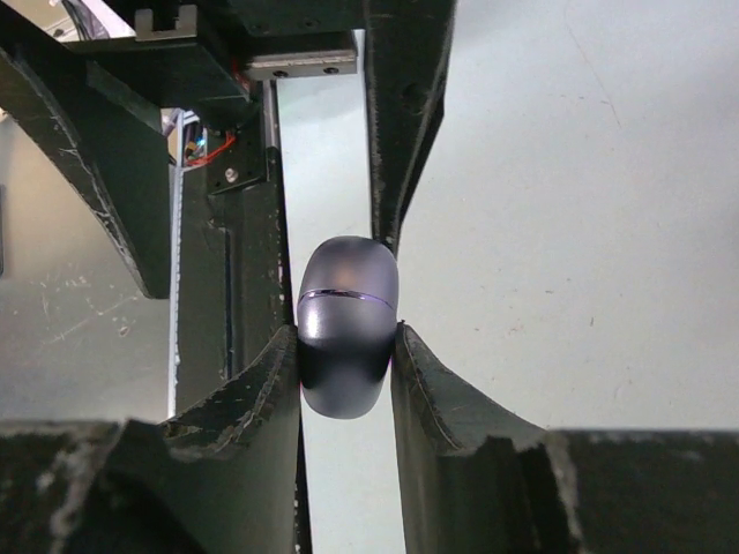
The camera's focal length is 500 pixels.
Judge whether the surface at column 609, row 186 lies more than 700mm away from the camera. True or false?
false
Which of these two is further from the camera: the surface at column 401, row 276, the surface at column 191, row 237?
the surface at column 191, row 237
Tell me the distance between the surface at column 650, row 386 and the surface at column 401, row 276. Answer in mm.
203mm
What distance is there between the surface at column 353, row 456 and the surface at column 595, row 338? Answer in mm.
205mm
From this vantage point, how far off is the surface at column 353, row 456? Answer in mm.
396mm
